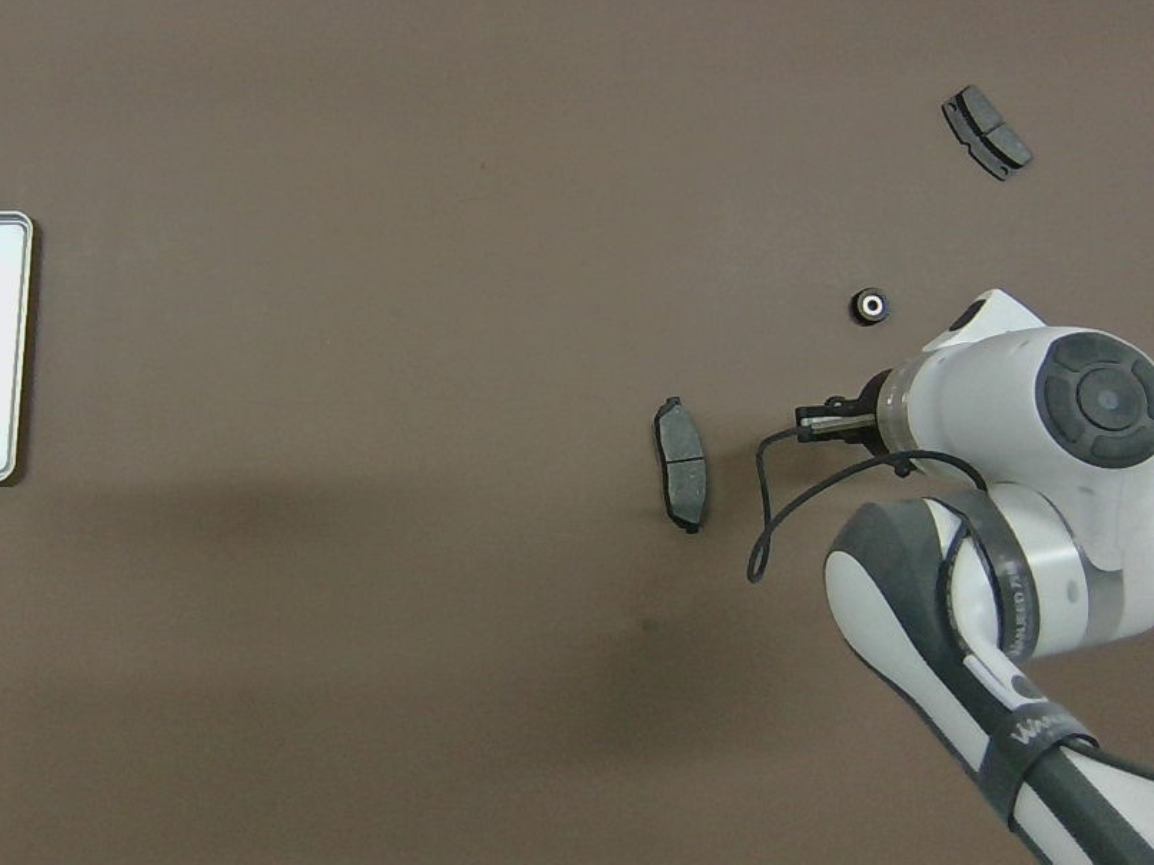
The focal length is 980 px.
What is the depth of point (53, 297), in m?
0.882
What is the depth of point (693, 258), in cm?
89.3
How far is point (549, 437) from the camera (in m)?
0.872
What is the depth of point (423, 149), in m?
0.902
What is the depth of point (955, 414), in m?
0.564
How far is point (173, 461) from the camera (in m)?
0.862
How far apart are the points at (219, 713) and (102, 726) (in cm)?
9.8
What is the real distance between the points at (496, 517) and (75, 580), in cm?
36.8
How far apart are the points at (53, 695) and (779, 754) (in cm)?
61.8
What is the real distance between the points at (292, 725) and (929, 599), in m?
0.546
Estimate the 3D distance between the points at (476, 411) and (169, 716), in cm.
36.7
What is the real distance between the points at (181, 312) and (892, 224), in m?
0.652
